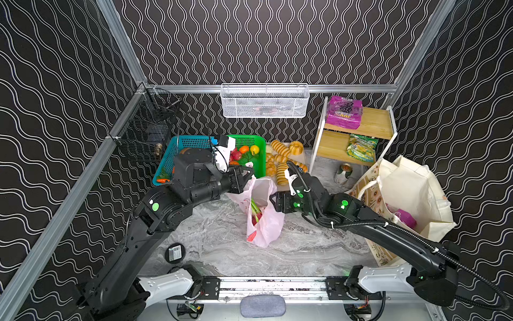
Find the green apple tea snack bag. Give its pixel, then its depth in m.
(362, 148), 0.974 m
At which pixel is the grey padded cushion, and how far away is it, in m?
(251, 304), 0.703 m
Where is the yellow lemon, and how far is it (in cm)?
(254, 149), 115.9 cm
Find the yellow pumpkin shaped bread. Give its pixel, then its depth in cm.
(296, 148), 118.1 cm
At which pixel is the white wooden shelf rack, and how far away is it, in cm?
(378, 123), 87.1 cm
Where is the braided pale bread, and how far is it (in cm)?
(270, 158), 113.1 cm
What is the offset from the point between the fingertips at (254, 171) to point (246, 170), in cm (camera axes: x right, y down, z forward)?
-2.1, -0.5, -3.2
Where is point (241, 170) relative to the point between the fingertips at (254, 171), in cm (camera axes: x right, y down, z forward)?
-2.8, -0.5, -8.9
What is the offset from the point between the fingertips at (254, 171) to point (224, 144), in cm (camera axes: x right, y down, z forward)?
-7.2, -6.8, -7.2
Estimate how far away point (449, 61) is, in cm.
70.1
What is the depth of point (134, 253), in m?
0.367
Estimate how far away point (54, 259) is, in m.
0.533
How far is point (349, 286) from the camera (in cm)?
68.1
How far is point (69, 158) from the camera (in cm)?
57.4
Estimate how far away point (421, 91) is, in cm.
82.5
